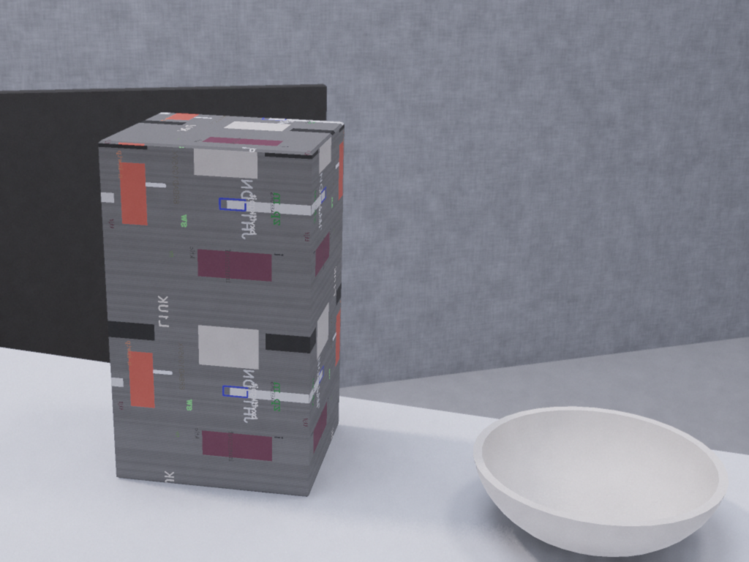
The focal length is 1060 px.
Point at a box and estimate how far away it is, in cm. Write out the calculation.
Pixel: (224, 298)
Edges: (214, 486), (221, 115)
Apparent size = √((221 - 214)² + (486 - 115)²) = 371 px
True size ≈ 13.5 cm
Distance from the camera = focal length × true size / apparent size = 1060 × 13.5 / 371 = 38.6 cm
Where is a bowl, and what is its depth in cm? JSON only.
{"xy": [599, 478], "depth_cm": 38.4}
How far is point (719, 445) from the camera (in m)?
2.876
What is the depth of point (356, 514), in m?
0.365
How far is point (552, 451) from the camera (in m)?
0.390
